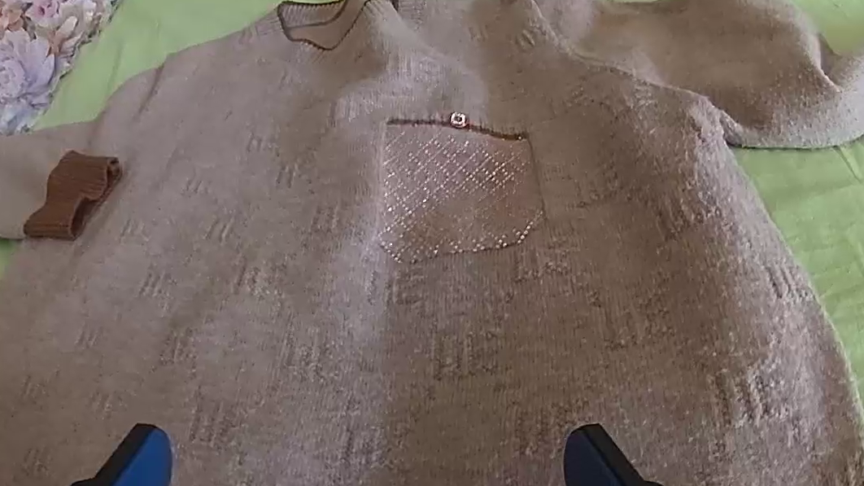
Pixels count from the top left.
In image coordinates, must the pinkish-beige knitted sweater located at 372,362 move up or down to reach the sparkly chest pocket?
=> up
Is the measured width of the sparkly chest pocket above 1 inch?
=> yes
